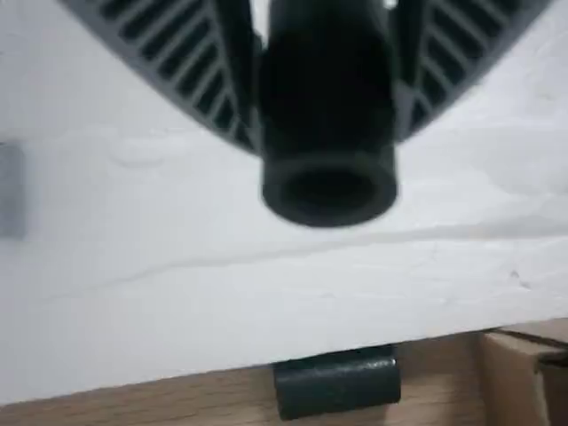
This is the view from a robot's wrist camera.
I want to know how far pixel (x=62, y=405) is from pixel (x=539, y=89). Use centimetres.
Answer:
~35.2 centimetres
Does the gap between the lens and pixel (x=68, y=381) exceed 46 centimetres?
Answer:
no
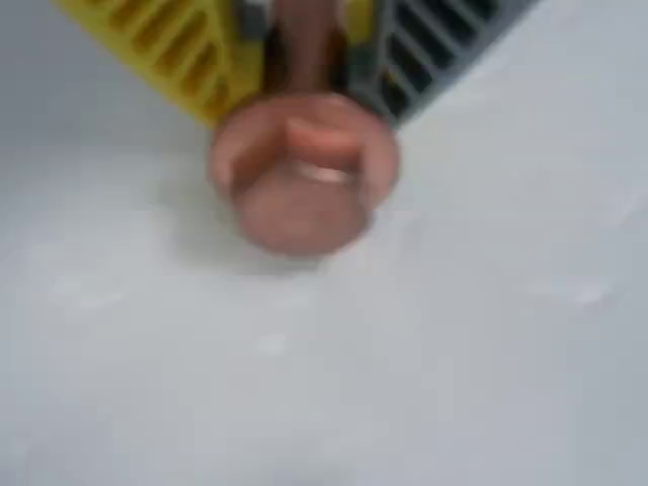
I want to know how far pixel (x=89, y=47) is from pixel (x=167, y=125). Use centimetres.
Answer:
~2.3 centimetres
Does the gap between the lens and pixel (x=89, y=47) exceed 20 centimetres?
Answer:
no
